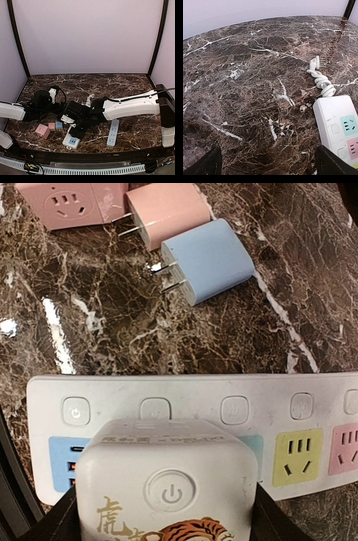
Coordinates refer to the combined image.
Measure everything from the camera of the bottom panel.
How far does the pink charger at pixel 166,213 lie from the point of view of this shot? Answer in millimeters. Roughly 136 millimeters.
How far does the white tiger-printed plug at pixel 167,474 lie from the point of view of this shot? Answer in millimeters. Roughly 64 millimeters.
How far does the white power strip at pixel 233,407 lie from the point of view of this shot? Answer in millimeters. Roughly 128 millimeters.
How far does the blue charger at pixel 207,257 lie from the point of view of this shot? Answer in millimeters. Roughly 138 millimeters.
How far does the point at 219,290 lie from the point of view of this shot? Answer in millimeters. Roughly 147 millimeters.
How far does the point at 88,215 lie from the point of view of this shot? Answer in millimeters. Roughly 142 millimeters.
